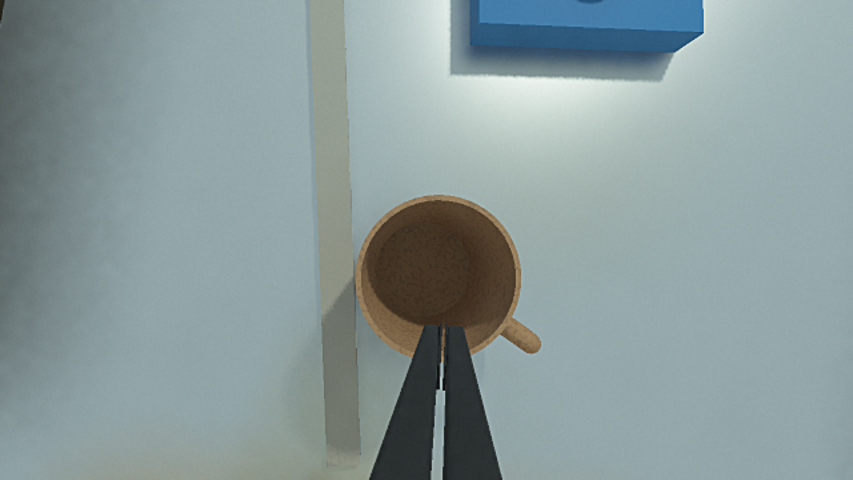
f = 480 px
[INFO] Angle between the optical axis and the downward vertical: 5 deg
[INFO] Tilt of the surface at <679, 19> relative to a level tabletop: 0 deg
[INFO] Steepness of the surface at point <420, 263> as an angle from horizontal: 0 deg
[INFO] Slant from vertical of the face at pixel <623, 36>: 1 deg
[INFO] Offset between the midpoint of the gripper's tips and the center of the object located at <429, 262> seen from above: 20 mm
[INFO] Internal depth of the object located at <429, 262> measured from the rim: 83 mm
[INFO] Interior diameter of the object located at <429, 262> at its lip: 67 mm
